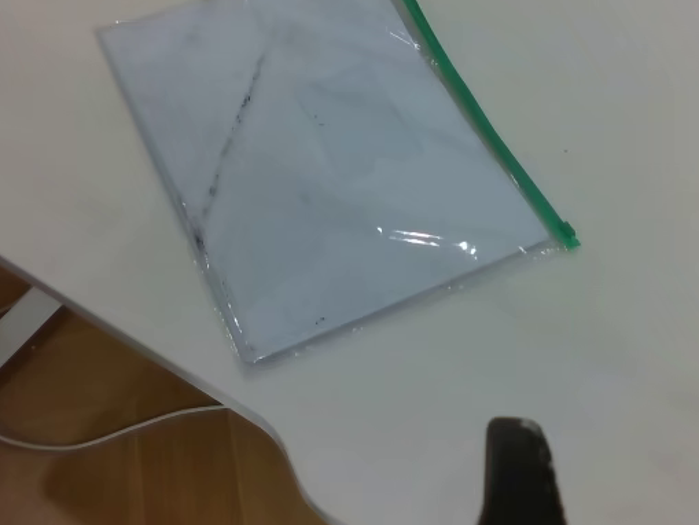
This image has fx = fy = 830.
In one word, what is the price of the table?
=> Unknown
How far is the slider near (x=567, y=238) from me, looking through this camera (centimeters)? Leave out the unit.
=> 56
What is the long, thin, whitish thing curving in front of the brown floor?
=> A cable
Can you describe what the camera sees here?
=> A clear plastic pouch with something pale and flat inside lies on a white table with a curved edge. Below the table there is a brown wood-look floor with a thin light cable running over it. A blurry dark shape, probably part of the gripper, pokes in at the bottom.
